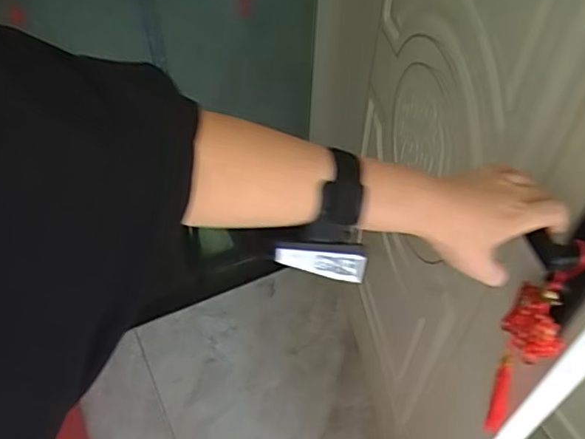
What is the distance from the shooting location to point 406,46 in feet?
2.73

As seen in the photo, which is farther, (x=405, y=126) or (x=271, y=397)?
(x=271, y=397)

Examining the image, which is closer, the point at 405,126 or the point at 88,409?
the point at 405,126

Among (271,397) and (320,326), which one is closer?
(271,397)

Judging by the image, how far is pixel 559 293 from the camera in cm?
49.2

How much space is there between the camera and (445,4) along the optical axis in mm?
632

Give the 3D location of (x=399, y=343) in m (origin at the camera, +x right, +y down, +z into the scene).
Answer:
(0.212, 0.245, 1.111)

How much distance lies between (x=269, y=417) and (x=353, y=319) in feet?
1.15

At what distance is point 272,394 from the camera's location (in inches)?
52.88

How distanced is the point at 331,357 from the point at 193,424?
0.36 metres

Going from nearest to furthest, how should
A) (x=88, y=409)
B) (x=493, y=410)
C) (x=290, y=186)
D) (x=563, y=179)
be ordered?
(x=290, y=186) < (x=563, y=179) < (x=493, y=410) < (x=88, y=409)

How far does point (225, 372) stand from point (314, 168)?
1101mm

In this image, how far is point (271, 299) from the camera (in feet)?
5.05

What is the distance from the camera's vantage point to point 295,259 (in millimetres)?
422

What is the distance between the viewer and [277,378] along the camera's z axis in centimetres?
137.1

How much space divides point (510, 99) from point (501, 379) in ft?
0.97

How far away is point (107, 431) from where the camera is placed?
1.27m

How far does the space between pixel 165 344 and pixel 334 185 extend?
3.787 ft

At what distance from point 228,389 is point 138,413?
212mm

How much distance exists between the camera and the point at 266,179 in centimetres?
37.2

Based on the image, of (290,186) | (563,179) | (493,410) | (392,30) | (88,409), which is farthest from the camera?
(88,409)

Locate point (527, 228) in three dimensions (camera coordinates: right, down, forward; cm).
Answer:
(18.5, 0.7, 44.0)

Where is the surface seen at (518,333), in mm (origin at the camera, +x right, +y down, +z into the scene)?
(224, 113, 550)
